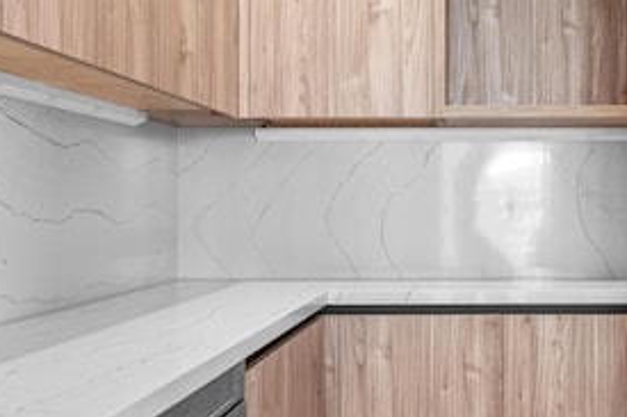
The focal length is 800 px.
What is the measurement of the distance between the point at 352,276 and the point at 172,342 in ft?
4.25

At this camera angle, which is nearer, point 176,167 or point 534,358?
point 534,358

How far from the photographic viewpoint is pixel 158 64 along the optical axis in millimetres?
1877

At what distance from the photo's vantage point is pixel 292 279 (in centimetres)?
283

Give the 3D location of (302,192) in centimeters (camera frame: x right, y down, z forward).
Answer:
(-3, -6, 283)

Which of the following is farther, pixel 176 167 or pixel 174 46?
pixel 176 167

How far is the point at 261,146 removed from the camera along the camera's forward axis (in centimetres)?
285

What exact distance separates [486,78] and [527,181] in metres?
0.38

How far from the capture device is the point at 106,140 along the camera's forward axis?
2.33 meters

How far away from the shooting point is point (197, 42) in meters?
2.14

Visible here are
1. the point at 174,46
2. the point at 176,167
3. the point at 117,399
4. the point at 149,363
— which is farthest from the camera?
the point at 176,167

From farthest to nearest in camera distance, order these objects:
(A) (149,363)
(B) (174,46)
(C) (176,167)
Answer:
(C) (176,167), (B) (174,46), (A) (149,363)

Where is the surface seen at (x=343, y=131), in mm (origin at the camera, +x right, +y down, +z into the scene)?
(107, -265, 2770)

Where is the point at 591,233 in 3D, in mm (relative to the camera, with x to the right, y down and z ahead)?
(947, 87, 2632)

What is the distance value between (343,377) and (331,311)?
0.19m

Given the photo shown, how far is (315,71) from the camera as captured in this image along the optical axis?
8.08 ft

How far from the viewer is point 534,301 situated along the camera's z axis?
220cm

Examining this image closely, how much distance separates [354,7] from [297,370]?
1.09 meters

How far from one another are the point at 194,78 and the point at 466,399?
3.76 ft

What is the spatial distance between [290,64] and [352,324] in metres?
0.80

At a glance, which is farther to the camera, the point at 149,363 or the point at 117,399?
the point at 149,363

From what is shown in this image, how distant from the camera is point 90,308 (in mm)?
2102

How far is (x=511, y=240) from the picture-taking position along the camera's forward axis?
269 cm
